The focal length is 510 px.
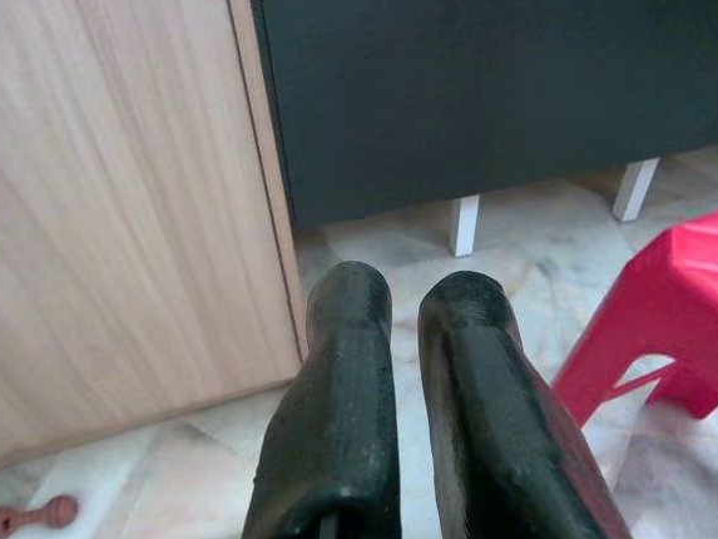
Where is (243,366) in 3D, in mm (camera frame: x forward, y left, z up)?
(701, 158, -134)

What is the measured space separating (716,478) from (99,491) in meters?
0.87

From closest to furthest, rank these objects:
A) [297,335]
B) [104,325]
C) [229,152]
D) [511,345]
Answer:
1. [511,345]
2. [229,152]
3. [104,325]
4. [297,335]

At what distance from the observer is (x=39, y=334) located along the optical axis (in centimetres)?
56.6

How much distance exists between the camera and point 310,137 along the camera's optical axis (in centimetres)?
69.6

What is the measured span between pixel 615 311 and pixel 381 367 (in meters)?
0.42

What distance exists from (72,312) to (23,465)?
0.36m

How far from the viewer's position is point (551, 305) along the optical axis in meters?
0.96

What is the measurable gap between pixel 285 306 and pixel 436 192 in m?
0.33

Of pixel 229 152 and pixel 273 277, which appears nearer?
pixel 229 152

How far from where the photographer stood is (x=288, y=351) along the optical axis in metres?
0.71

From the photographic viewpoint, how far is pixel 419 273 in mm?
1037

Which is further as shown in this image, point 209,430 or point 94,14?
point 209,430

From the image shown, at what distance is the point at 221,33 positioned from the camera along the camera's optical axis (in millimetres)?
427

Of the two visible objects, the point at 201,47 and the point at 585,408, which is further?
the point at 585,408

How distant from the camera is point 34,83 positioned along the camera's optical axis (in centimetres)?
41.0

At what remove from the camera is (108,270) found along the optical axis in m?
0.54

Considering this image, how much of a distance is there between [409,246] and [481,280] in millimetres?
1013

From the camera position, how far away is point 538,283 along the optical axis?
100.3 cm

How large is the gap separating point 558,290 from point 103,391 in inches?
31.53

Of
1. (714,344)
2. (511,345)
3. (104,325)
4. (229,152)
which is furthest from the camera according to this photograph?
(104,325)

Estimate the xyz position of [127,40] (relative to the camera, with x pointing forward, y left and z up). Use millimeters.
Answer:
(410, 184, 182)

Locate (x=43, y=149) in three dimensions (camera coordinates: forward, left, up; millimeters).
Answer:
(444, 272, 103)
